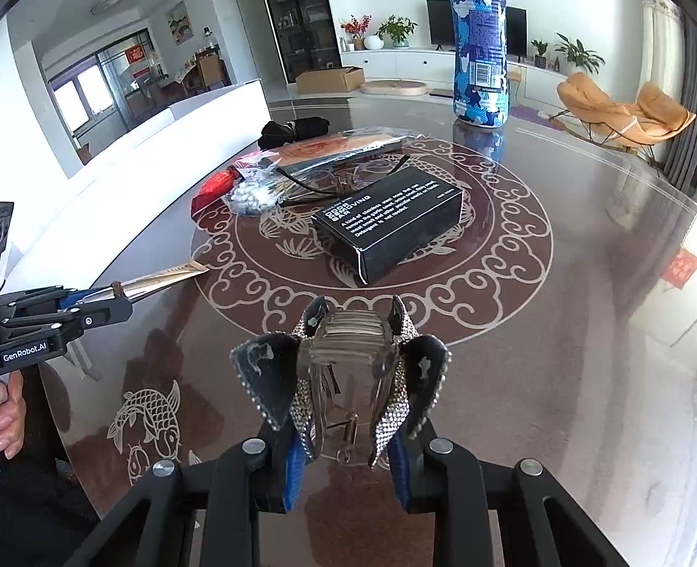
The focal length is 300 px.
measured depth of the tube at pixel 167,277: 21.4 centimetres
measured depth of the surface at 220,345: 18.6 centimetres
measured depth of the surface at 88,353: 20.1 centimetres
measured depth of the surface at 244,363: 7.2 centimetres
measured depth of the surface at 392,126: 39.4 centimetres
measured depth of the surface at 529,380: 14.1 centimetres
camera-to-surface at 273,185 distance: 26.6 centimetres
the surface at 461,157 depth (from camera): 30.9 centimetres
